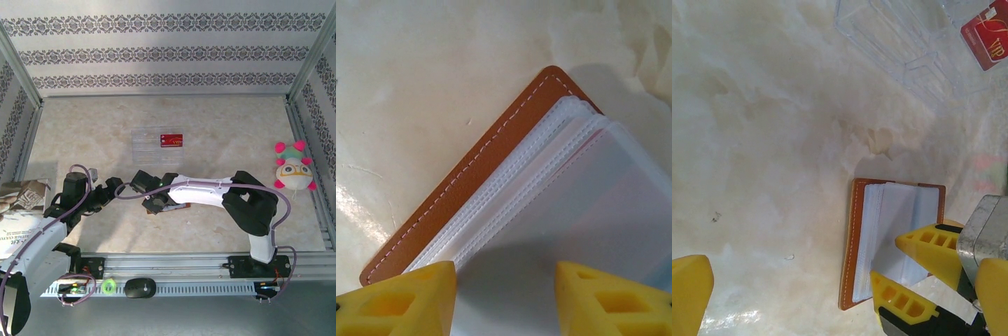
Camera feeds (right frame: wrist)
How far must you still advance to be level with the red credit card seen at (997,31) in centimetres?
22.9

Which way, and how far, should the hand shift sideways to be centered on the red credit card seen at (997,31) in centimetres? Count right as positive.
14.9

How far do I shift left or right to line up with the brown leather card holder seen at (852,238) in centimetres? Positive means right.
0.7

